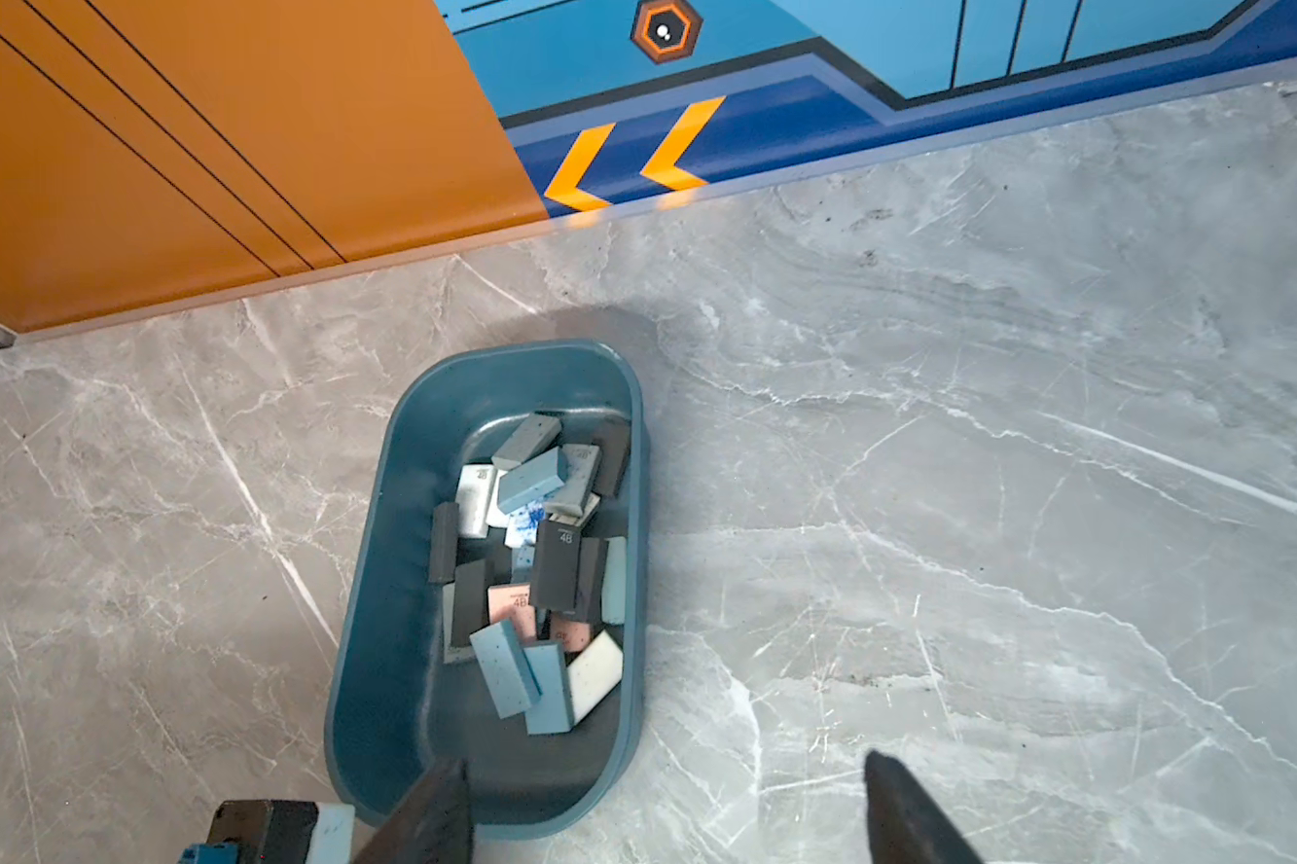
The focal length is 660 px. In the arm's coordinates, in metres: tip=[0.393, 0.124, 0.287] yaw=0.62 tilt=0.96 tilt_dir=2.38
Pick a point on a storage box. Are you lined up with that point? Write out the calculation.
Storage box: pixel (378, 611)
Going straight down, the gripper lands at: (804, 787)
Gap right in the image: about -0.229 m
Gap up in the image: about 0.081 m
Image right, in the arm's axes = (cos(yaw), sin(yaw)) = (cos(0.62), sin(0.62)) = (0.814, 0.581)
Image up, in the arm's axes = (-sin(yaw), cos(yaw)) = (-0.581, 0.814)
Move = gap right * image right + gap up * image up = -0.229 * (0.814, 0.581) + 0.081 * (-0.581, 0.814) = (-0.233, -0.067) m
Goal = tip + move = (0.393, 0.124) + (-0.233, -0.067) = (0.160, 0.057) m
Distance to move = sqrt((-0.233)^2 + (-0.067)^2) = 0.242 m
Lined up (within 0.02 m)? 0.242 >= 0.02, so no
